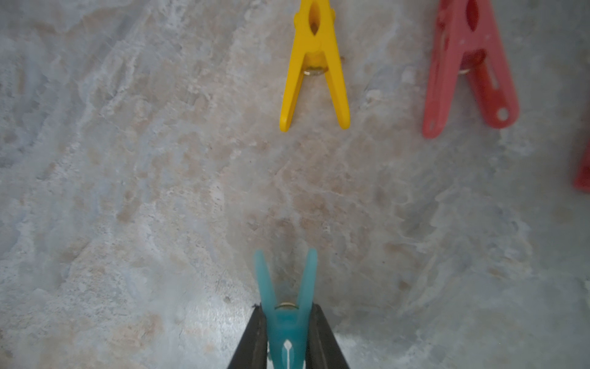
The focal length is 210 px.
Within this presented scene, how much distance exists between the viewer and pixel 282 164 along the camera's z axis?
101mm

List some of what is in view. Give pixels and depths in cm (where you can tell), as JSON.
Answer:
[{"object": "teal peg", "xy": [287, 326]}, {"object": "red peg", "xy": [469, 67], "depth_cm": 8.6}, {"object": "yellow peg", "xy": [314, 63], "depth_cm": 8.9}]

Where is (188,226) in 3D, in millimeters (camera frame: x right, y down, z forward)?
(-52, 15, 110)

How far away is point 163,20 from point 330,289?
15.1 centimetres

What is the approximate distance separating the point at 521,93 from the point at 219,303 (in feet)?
0.547

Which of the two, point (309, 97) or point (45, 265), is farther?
point (45, 265)

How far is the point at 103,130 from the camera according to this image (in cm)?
11.2

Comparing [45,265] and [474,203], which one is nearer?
[474,203]

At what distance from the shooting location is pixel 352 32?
0.094 metres

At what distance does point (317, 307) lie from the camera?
0.091m

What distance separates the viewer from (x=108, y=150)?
0.368 ft

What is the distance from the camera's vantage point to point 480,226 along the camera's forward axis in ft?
0.306

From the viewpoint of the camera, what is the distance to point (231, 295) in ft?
0.359

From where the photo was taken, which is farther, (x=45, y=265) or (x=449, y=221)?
(x=45, y=265)

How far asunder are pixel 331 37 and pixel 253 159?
5.8 cm

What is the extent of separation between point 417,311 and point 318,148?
87 mm

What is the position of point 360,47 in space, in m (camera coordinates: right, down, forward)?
(0.034, -0.063, 0.094)

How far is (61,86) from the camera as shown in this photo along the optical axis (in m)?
0.113
